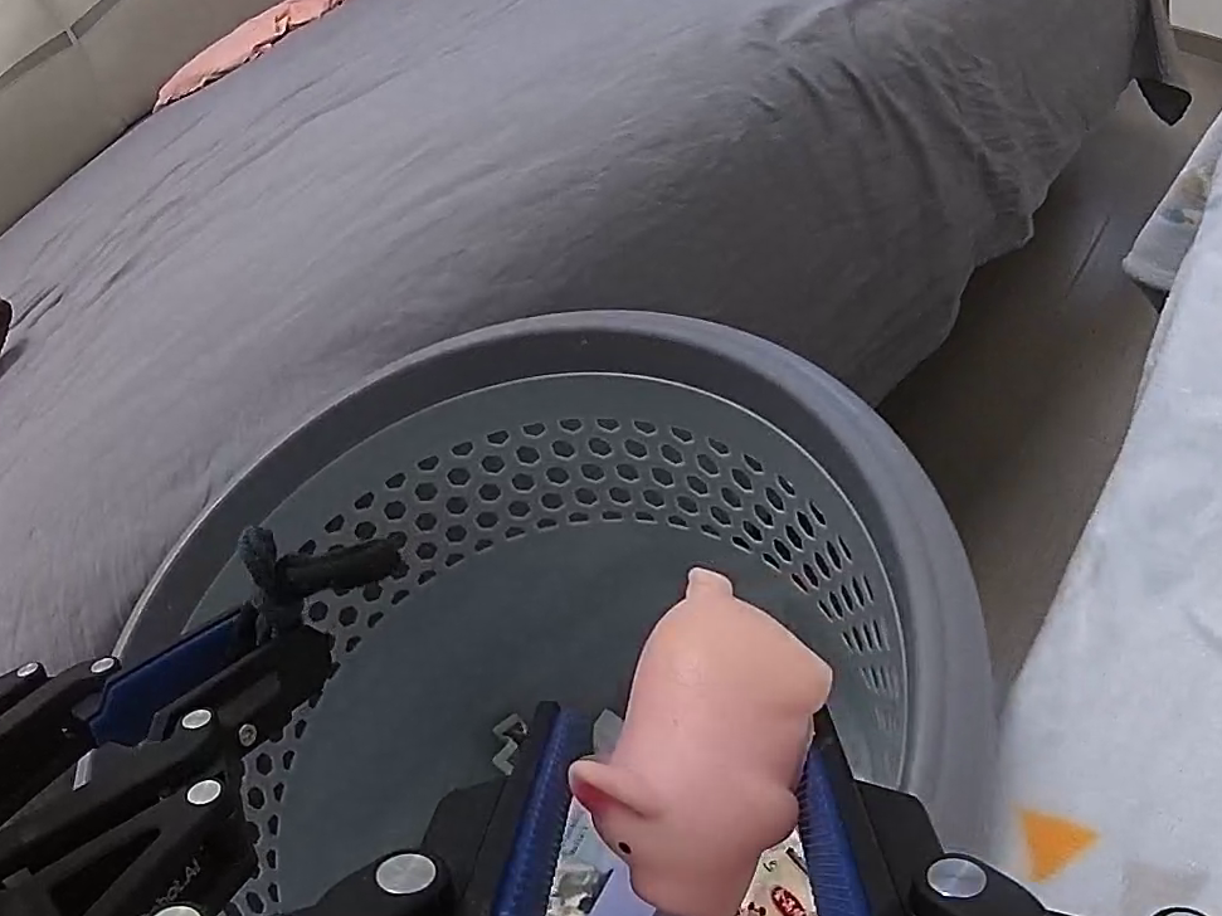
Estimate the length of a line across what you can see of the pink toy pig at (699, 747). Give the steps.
Physical size ≈ 2.8 cm
Edge pixels: (628, 706), (797, 804)
Size in the image = √((797 - 628)² + (804 - 706)²) = 195 px
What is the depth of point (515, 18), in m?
0.545
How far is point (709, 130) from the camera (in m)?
0.358
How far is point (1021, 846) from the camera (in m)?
0.135
